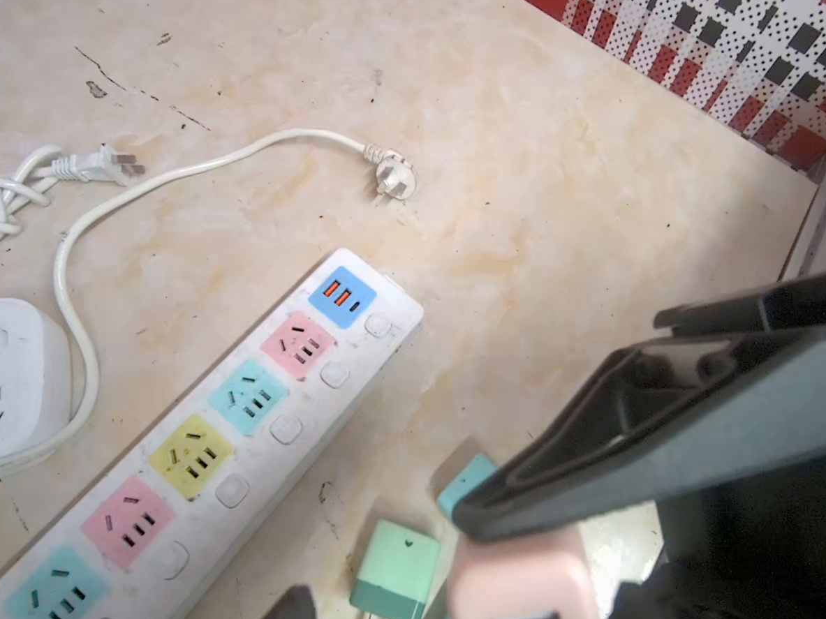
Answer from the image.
If one arm comes in from the left edge of the photo and another from the right, which arm is nearer to the long white power strip, right or left?
Answer:
left
With x growing to the right, is centre_x minus the long white power strip's x less than zero?
Answer:
no
